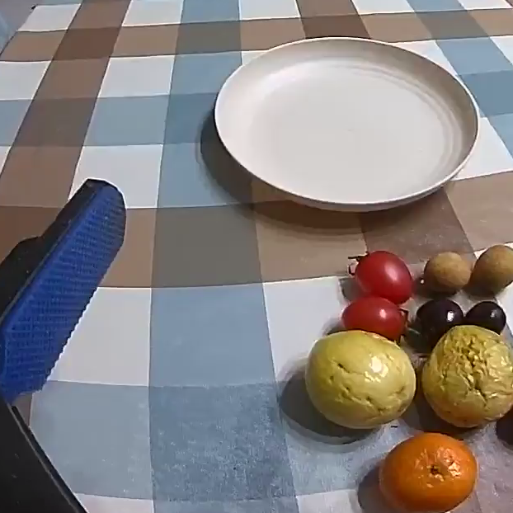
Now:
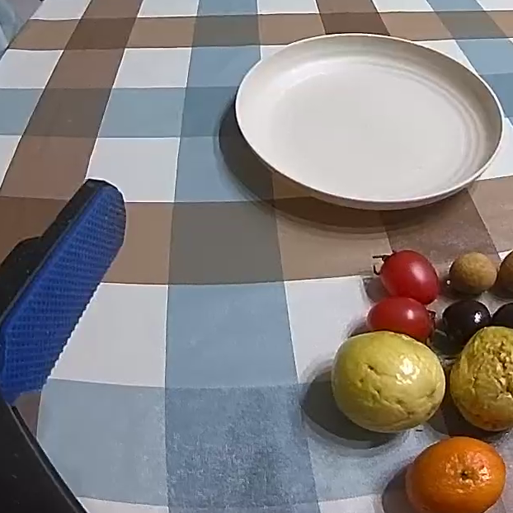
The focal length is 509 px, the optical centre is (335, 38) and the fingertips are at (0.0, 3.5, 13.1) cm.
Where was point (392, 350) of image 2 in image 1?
[361, 349]
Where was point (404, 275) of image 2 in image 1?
[378, 275]
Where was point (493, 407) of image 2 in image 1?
[462, 403]
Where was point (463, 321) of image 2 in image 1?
[436, 319]
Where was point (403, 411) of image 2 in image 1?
[373, 407]
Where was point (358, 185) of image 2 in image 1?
[335, 188]
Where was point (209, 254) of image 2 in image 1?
[192, 257]
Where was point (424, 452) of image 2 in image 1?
[396, 447]
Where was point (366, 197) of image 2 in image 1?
[343, 199]
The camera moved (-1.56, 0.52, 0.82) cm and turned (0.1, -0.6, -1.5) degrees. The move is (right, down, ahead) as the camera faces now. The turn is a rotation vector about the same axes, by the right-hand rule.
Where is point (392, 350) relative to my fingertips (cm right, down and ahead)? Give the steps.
Same point in image 1: (361, 349)
Lens distortion: too large to triangulate
Depth: about 20.2 cm
Right of the camera: about 2.6 cm
Down from the camera: about 14.4 cm
Offset = (right, down, depth) - fingertips = (2.6, 14.4, 20.2) - (0.0, 3.5, 13.1) = (2.6, 10.9, 7.1) cm
Between the fingers? no
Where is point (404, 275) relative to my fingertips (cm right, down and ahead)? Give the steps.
Same point in image 1: (378, 275)
Lens distortion: too large to triangulate
Depth: about 26.9 cm
Right of the camera: about 4.0 cm
Down from the camera: about 13.7 cm
Offset = (right, down, depth) - fingertips = (4.0, 13.7, 26.9) - (0.0, 3.5, 13.1) = (4.0, 10.2, 13.8) cm
Between the fingers? no
